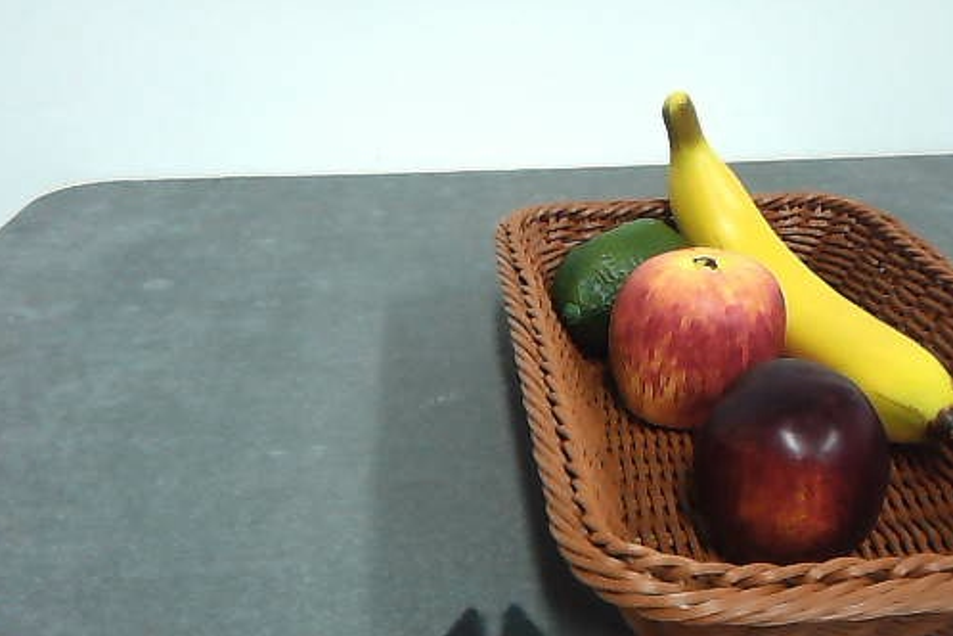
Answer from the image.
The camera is 207 millimeters above the table.
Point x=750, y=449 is 53 millimeters above the table.
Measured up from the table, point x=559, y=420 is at 59 millimeters.
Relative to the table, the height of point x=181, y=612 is 0 millimeters.
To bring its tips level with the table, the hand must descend 116 millimeters.
